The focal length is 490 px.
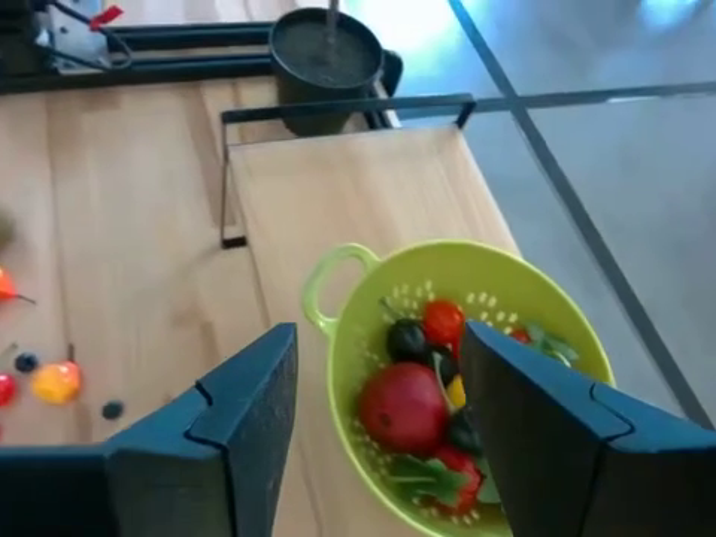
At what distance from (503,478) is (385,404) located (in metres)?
0.158

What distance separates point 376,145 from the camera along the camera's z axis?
383 mm

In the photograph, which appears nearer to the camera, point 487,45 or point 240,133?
point 240,133

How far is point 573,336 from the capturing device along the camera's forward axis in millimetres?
270

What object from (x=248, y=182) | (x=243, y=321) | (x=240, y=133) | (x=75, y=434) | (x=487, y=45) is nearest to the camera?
(x=248, y=182)

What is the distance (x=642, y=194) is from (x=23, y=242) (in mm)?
2025

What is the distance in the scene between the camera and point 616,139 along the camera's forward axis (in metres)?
1.997

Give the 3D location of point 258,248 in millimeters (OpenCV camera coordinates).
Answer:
(-66, -13, 319)

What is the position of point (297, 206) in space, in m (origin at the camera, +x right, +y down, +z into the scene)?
(-0.043, -0.043, 0.341)

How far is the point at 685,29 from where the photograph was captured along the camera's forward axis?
8.293 ft

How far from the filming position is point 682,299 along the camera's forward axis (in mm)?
1679

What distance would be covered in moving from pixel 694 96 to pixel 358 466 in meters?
2.724

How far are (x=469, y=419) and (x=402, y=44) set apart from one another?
2023 mm

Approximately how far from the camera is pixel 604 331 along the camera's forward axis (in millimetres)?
1542

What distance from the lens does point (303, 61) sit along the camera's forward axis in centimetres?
49.2

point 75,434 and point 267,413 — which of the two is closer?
point 267,413

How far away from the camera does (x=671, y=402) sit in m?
1.480
